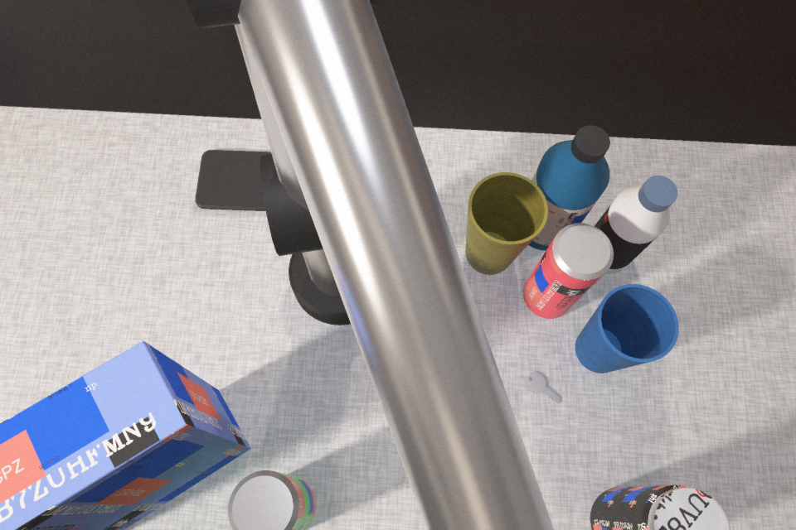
which one closer to camera, pixel (647, 489) or the cup at (503, 219)? -> That's pixel (647, 489).
How far away does pixel (555, 318) sit from the point where this was shot? -> 26.0 inches or so.
Find the real distance, not the image one, between pixel (622, 291) and the can at (271, 503). -> I get 13.7 inches.
